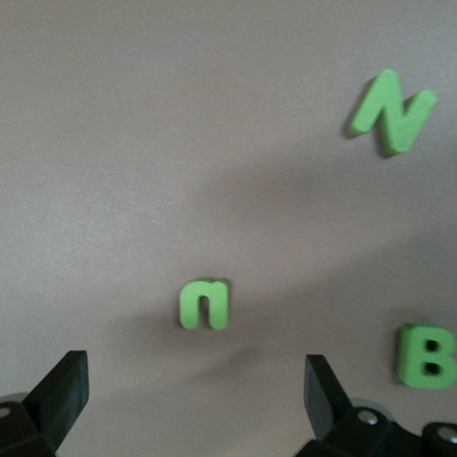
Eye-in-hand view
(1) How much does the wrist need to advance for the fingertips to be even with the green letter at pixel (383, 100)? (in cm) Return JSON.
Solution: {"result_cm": 2.4}
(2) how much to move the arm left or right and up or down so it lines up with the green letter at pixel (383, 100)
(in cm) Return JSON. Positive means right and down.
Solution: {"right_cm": 8.9, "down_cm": -12.5}
